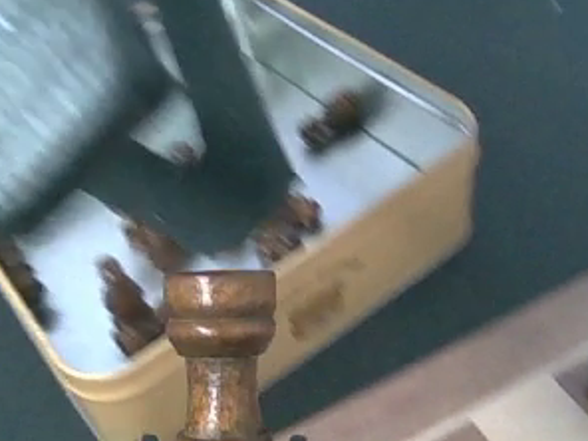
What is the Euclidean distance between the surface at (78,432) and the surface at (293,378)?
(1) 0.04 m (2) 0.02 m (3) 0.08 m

(3) 0.08 m

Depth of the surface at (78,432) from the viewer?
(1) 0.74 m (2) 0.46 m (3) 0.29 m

(3) 0.29 m

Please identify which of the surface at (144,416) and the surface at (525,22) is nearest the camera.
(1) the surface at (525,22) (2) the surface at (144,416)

(2) the surface at (144,416)

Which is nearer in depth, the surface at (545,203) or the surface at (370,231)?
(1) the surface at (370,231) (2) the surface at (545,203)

(1) the surface at (370,231)

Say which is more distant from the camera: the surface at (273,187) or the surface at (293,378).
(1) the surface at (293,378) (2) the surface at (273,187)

(1) the surface at (293,378)

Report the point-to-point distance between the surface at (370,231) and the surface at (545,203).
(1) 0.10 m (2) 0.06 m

(1) 0.10 m

